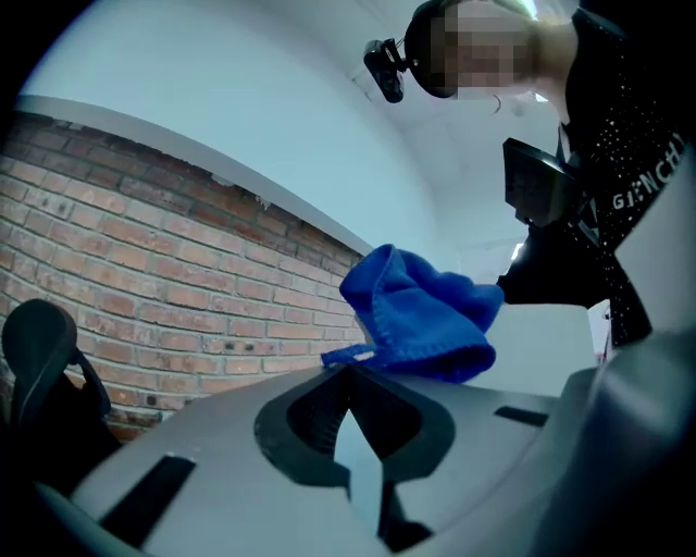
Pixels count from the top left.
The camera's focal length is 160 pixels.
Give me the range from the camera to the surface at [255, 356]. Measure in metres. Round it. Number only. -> 0.46
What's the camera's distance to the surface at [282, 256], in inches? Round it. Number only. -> 22
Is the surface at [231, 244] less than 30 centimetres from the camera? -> No.
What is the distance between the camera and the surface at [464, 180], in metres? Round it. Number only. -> 1.91
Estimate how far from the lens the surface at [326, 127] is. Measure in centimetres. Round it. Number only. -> 56
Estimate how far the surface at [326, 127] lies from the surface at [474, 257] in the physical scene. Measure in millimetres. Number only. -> 2699
